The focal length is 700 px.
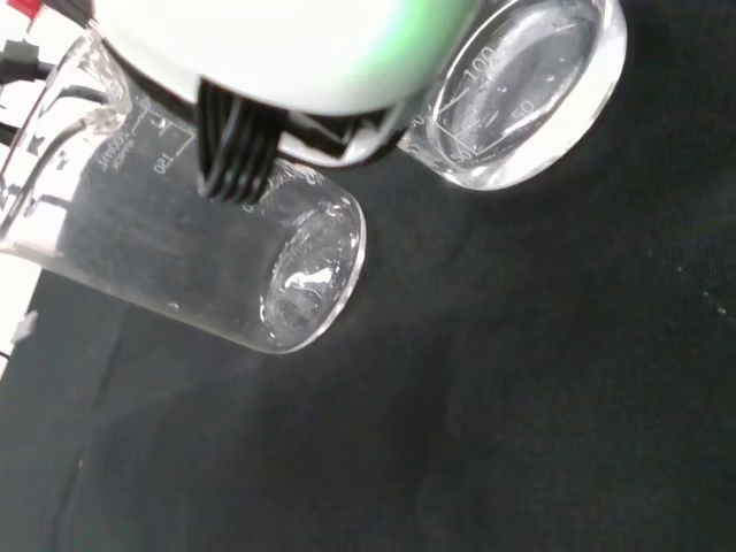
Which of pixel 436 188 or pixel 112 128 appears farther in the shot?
pixel 436 188

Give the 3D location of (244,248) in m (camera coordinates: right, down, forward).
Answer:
(-0.043, -0.010, 0.238)

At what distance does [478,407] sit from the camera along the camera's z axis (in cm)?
16.4

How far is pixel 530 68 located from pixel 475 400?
0.274 feet

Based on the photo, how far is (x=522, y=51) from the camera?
0.18 meters

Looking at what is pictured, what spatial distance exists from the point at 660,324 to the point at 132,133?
0.13 metres

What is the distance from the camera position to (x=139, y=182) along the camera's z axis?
191mm

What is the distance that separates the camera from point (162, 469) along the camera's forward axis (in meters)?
0.27

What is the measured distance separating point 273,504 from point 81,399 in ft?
0.67

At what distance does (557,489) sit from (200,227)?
0.427 ft

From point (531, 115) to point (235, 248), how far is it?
110 mm

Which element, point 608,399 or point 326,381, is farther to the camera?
point 326,381

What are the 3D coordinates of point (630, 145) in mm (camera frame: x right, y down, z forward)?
(59, -30, 161)

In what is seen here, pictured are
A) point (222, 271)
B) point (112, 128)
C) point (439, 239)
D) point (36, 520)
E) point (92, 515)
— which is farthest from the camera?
point (36, 520)

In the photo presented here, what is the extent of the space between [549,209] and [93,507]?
0.783ft

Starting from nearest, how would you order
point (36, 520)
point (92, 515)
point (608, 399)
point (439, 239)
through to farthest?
point (608, 399) → point (439, 239) → point (92, 515) → point (36, 520)

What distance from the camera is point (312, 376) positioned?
220mm

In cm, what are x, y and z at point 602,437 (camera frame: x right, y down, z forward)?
(4.5, 3.1, 13.8)

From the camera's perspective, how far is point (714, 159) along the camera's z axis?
144mm

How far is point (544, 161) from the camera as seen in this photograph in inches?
6.81

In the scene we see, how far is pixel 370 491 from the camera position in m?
0.18

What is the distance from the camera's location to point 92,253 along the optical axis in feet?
0.64

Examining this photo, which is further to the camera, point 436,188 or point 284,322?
point 284,322
